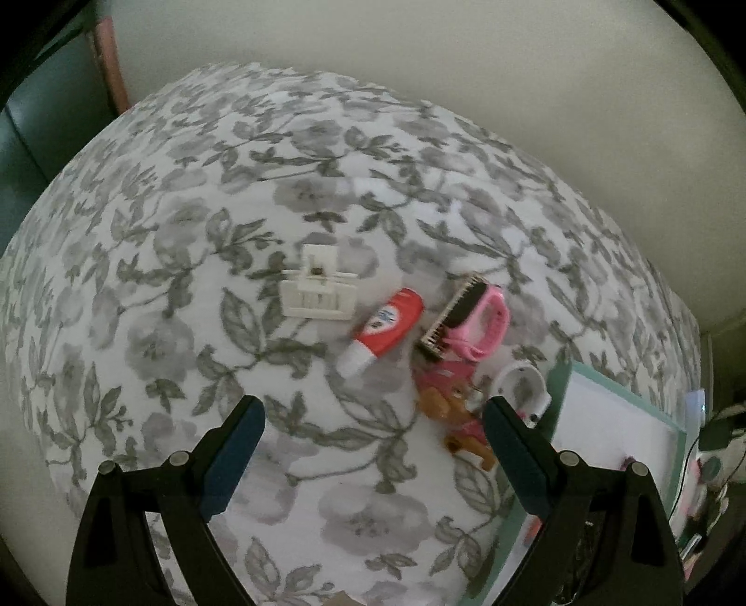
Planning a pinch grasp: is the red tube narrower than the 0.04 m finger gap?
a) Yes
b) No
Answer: a
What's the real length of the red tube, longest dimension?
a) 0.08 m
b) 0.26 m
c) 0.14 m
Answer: a
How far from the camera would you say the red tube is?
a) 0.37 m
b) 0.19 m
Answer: b
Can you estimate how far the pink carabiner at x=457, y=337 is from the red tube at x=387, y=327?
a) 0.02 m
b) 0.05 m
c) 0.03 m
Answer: b
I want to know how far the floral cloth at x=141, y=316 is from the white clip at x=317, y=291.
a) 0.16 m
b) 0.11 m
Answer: a
